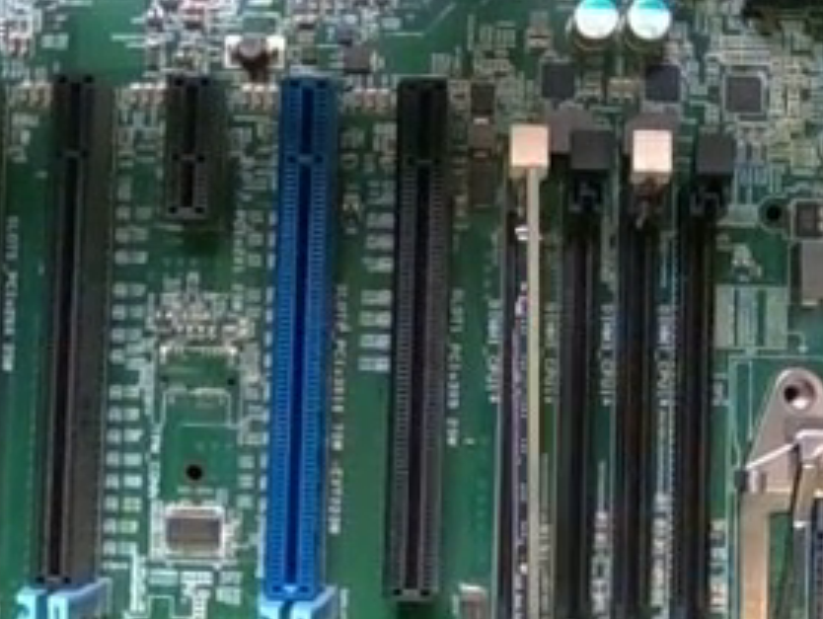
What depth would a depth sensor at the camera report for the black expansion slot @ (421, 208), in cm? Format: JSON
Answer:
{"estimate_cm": 20.7}
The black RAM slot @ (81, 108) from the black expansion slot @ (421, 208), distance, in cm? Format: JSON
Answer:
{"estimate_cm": 6.3}
